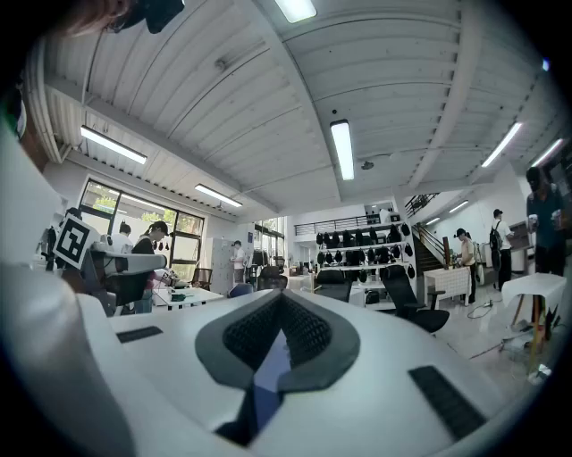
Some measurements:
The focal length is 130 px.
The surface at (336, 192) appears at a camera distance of 2936 mm.
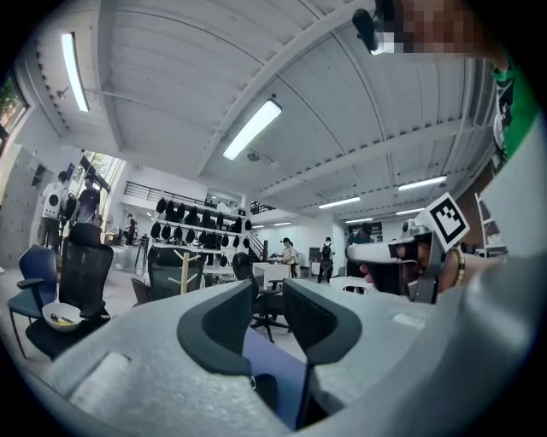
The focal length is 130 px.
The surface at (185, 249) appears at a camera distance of 1106 mm.
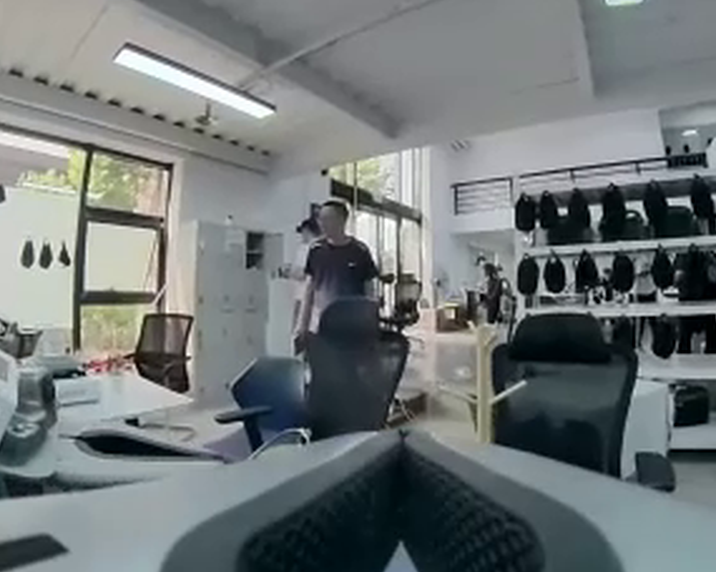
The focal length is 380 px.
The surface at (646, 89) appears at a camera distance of 2224 mm.
